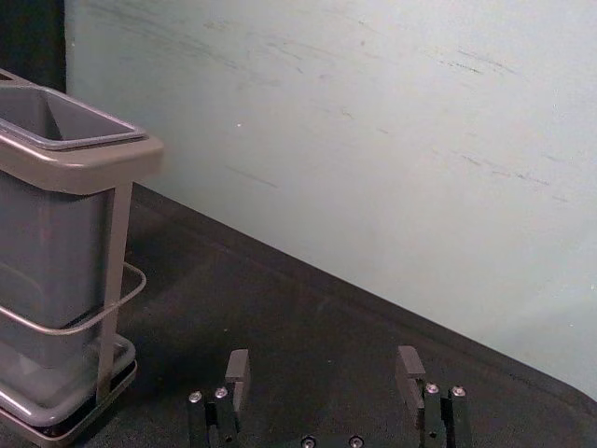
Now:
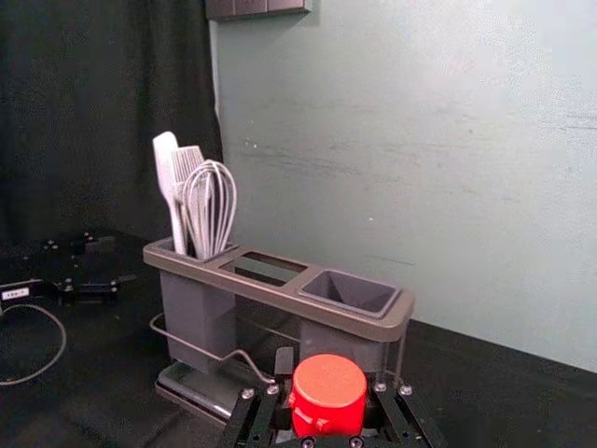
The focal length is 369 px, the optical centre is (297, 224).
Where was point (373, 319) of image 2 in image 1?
[39, 148]
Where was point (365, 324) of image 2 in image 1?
[21, 154]
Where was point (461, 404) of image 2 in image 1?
[256, 328]
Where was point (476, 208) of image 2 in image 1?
[349, 134]
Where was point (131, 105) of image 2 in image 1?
out of view
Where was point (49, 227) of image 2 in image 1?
out of view
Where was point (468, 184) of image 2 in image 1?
[348, 105]
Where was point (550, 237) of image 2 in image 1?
[412, 179]
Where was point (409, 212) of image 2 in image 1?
[281, 125]
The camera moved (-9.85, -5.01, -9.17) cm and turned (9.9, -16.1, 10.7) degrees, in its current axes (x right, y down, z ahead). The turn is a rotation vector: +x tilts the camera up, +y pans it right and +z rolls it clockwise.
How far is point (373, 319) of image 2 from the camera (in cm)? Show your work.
In image 1: (39, 148)
Lens distortion: small
With the camera's turn undone = (39, 148) rotated by (-9.9, 16.1, -10.7) degrees = (170, 252)
Shift in x = 170 - 373 = -203 px
Pixels from centre = 170 - 297 = -127 px
Depth = (focal length * move right - pixels from centre * move ahead) / shift = (369 * (-9.85) - (-127) * (-9.17)) / (-203) = (-3634.65 - 1164.59) / (-203) = -4799.24 / (-203) = 23.6 cm
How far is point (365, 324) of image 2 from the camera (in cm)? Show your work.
In image 1: (21, 154)
Lens distortion: small
With the camera's turn undone = (21, 154) rotated by (-9.9, 16.1, -10.7) degrees = (157, 260)
Shift in x = 157 - 365 = -208 px
Pixels from centre = 157 - 297 = -140 px
Depth = (focal length * move right - pixels from centre * move ahead) / shift = (369 * (-9.85) - (-140) * (-9.17)) / (-208) = (-3634.65 - 1283.8) / (-208) = -4918.45 / (-208) = 23.6 cm
